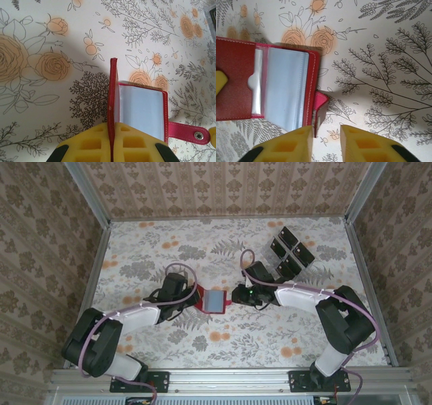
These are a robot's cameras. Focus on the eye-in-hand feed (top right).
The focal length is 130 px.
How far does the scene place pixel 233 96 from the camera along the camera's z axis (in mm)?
162

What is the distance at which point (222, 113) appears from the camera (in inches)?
6.30

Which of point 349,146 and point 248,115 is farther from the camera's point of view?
point 248,115

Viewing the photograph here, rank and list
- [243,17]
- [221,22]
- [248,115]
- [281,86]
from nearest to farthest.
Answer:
[281,86] < [248,115] < [243,17] < [221,22]

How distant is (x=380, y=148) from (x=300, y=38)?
128mm

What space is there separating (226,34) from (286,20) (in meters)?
0.155

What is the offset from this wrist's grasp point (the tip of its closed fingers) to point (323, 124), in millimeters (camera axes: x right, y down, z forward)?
(-3, 12, 51)

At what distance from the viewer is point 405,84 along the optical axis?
0.099 metres

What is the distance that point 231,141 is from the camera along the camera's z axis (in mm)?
276

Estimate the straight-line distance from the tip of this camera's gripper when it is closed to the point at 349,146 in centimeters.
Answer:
3.2

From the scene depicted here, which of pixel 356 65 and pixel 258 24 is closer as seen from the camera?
pixel 356 65

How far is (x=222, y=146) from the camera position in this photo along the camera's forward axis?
0.306 m

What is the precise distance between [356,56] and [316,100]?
61 millimetres

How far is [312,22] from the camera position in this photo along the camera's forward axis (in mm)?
137

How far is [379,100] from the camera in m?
0.110

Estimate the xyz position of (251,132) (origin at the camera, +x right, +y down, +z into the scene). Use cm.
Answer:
(-12.9, 9.0, 22.8)

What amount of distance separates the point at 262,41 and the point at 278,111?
0.330ft

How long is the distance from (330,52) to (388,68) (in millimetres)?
55

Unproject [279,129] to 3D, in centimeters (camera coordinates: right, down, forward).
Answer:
(-6.4, 6.9, 18.6)

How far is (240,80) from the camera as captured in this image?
16.2cm

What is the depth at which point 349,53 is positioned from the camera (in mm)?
120

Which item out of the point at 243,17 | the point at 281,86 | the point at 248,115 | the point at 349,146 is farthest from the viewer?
the point at 243,17

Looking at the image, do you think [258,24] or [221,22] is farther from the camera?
[221,22]

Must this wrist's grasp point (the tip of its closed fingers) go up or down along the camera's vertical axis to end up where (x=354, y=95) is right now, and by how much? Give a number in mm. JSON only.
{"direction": "up", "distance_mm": 22}

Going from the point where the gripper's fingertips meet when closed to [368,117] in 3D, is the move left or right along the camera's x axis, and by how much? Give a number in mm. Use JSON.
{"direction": "right", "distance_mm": 37}

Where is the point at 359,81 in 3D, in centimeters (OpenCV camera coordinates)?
(3.1, 0.1, 11.7)

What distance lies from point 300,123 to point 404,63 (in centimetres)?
11.7
